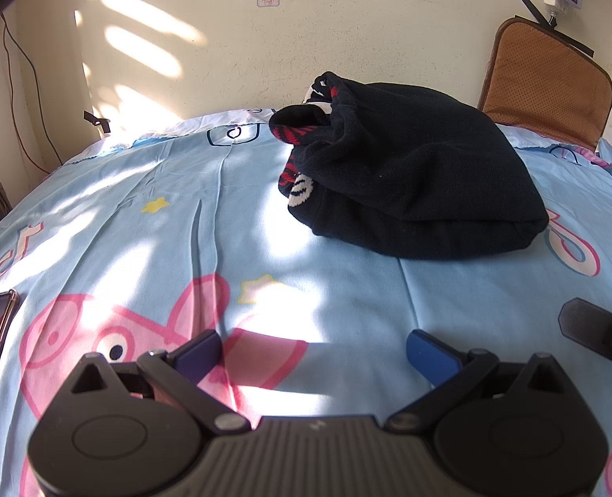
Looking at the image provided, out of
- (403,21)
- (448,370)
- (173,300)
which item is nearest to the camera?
(448,370)

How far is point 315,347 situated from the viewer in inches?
5.51

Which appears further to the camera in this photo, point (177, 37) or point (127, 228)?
point (177, 37)

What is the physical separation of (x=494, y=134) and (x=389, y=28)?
30.2cm

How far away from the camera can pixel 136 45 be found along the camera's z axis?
351mm

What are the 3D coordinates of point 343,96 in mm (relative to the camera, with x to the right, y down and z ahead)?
(26, -109, 190)

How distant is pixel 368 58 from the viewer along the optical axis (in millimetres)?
383

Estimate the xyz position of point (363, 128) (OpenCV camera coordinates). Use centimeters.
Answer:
(3.4, -7.2, 16.5)

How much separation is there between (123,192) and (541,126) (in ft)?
2.185

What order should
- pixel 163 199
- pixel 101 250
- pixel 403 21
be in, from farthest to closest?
pixel 403 21
pixel 163 199
pixel 101 250

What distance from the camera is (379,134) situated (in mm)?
172

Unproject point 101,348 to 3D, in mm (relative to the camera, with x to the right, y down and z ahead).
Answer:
(-123, 57, 138)

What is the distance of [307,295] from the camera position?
165 millimetres

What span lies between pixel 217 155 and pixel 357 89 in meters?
0.192

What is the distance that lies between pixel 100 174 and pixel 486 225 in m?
0.424

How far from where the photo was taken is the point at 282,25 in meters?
0.353

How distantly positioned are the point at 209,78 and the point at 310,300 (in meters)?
0.428

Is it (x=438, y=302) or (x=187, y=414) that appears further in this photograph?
(x=438, y=302)

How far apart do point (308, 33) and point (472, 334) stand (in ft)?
1.460

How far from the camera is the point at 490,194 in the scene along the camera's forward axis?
153 mm

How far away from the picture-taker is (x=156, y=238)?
0.211 m

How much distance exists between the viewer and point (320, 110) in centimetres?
19.8

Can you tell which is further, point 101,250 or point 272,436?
point 101,250
